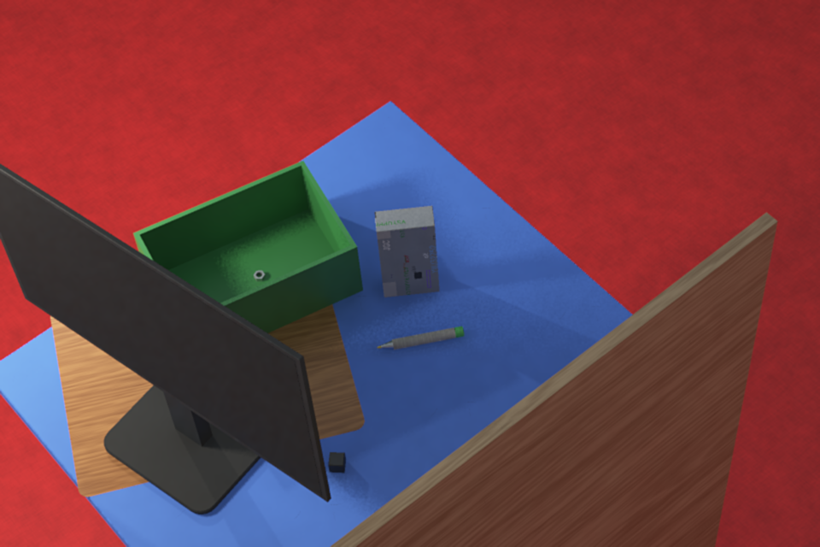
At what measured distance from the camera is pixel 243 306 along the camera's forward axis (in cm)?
271.0

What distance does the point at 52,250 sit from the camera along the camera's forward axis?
2.444 meters

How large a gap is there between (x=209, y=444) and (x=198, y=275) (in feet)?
1.065

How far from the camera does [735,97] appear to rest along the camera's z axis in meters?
4.073

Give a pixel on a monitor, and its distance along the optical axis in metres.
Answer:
[168,353], 2.435 metres

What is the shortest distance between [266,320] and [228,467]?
25.6 cm

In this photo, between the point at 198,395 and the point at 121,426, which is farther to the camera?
the point at 121,426

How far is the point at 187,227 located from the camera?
2.818 m

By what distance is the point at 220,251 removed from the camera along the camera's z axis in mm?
2891

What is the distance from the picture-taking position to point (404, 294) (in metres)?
2.821

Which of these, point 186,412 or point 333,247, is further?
point 333,247

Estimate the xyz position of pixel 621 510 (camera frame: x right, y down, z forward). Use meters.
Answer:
(0.316, 0.355, 2.612)

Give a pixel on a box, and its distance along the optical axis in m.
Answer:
[407, 250], 2.725 m

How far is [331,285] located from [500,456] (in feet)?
2.236

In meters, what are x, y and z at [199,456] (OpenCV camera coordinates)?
(-0.321, 0.279, 2.659)

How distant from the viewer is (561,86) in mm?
4123

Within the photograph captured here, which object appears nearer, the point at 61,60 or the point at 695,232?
the point at 695,232

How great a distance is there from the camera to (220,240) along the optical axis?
288.3 cm

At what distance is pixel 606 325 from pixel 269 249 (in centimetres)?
57.1
